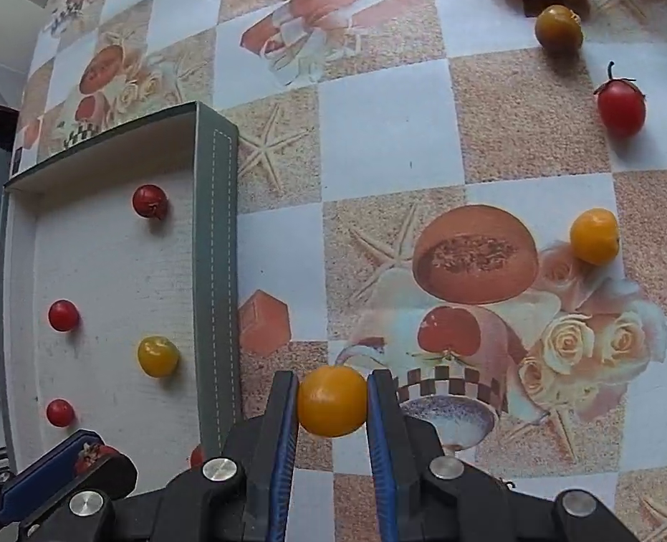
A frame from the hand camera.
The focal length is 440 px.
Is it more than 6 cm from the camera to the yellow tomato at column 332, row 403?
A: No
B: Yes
B
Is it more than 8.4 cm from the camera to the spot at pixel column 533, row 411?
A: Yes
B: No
A
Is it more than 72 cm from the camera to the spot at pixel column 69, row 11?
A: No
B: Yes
A
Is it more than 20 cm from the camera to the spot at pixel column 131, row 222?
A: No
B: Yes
B
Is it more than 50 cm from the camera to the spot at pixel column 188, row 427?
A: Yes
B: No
B
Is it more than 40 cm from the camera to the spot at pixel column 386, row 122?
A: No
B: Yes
A
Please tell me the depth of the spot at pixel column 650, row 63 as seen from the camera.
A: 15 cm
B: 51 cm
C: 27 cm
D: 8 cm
A
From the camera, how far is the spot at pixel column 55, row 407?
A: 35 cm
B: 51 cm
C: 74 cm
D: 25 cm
D
